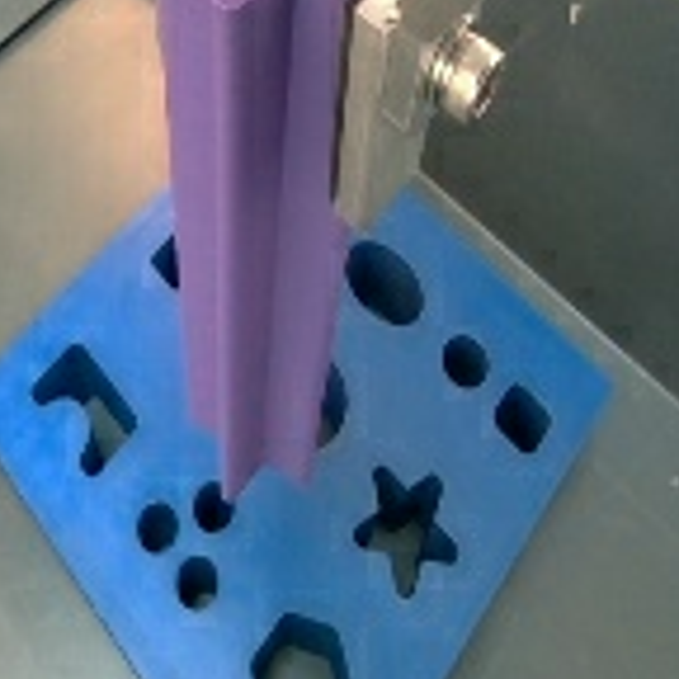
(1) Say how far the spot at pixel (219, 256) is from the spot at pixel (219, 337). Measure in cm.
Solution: about 2.2 cm
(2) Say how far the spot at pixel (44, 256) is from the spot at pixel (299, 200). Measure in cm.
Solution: about 33.4 cm
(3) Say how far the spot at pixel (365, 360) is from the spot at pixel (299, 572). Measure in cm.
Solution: about 8.7 cm
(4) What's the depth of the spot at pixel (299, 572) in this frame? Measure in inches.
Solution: about 13.2 in
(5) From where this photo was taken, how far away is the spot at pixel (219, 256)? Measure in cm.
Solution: about 15.8 cm
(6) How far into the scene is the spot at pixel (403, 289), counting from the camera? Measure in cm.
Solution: about 41.4 cm
